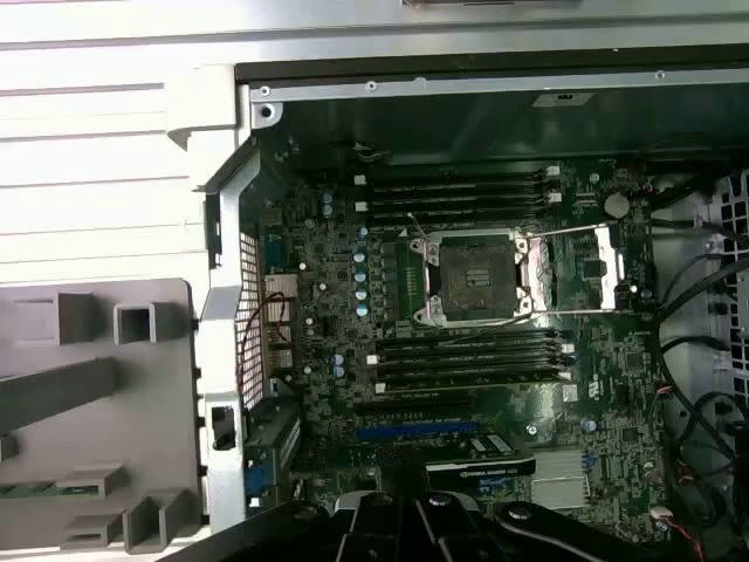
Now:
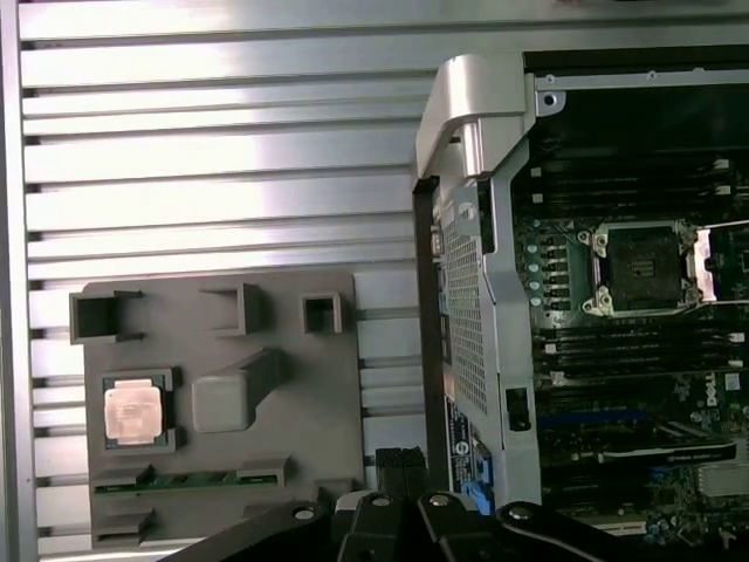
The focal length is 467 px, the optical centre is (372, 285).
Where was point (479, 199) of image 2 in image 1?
[207, 213]
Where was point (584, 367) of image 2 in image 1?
[411, 378]
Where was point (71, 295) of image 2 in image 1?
out of view
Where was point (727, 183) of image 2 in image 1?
[559, 190]
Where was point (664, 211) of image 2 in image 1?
[501, 218]
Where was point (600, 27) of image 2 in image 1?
[447, 31]
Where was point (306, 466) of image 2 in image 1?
[139, 476]
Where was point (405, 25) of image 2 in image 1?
[247, 31]
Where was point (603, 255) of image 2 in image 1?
[436, 264]
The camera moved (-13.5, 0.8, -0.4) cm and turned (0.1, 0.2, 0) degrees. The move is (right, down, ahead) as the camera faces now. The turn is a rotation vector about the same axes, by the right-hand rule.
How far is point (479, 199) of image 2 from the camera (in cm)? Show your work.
Same point in image 1: (207, 213)
Lens distortion: small
Without the rotation = (207, 213) rotated by (-0.1, -0.2, 0) degrees = (205, 214)
Shift in x = 205 - 479 = -274 px
Pixels from centre = 205 - 372 = -167 px
Depth = (focal length · move right - pixels from centre · move ahead) / shift = (467 · (-13.5) - (-167) · (-0.4)) / (-274) = (-6304.5 - 66.8) / (-274) = -6371.3 / (-274) = 23.3 cm
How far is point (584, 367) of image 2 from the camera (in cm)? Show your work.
Same point in image 1: (411, 378)
Lens distortion: small
Without the rotation = (411, 378) rotated by (-0.1, -0.2, 0) degrees = (409, 379)
Shift in x = 409 - 584 = -175 px
Pixels from centre = 409 - 372 = 37 px
Depth = (focal length · move right - pixels from centre · move ahead) / shift = (467 · (-13.5) - 37 · (-0.4)) / (-175) = (-6304.5 - (-14.8)) / (-175) = -6289.7 / (-175) = 35.9 cm
